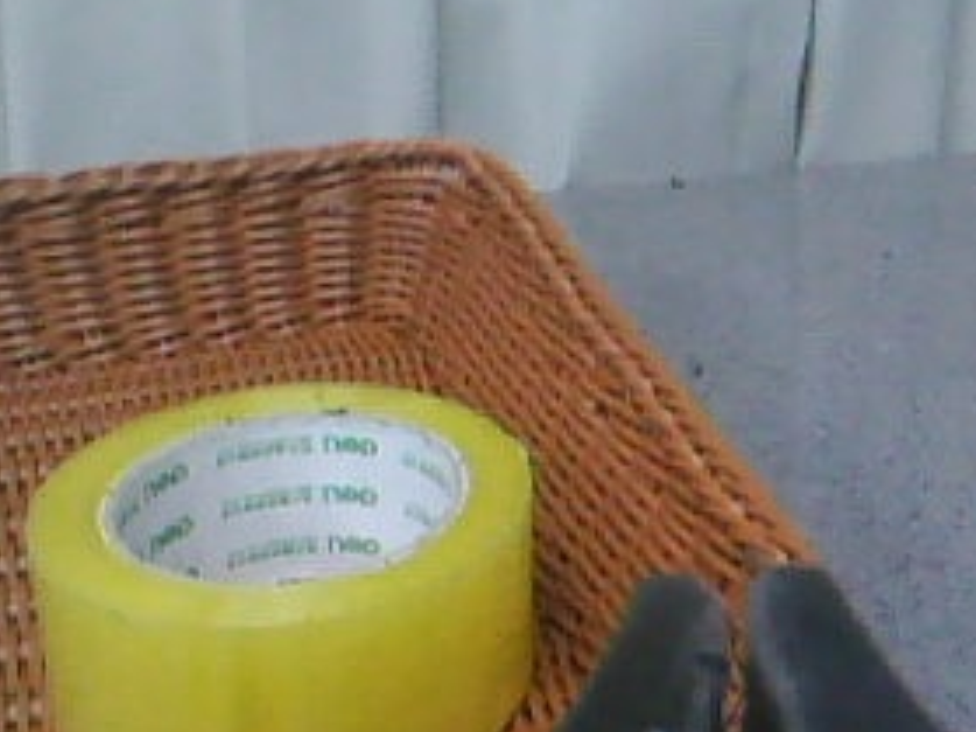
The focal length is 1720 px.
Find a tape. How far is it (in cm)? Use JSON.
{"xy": [376, 646], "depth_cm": 35.1}
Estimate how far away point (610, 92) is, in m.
0.74
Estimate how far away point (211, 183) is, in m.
0.57
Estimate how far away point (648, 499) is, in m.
0.42
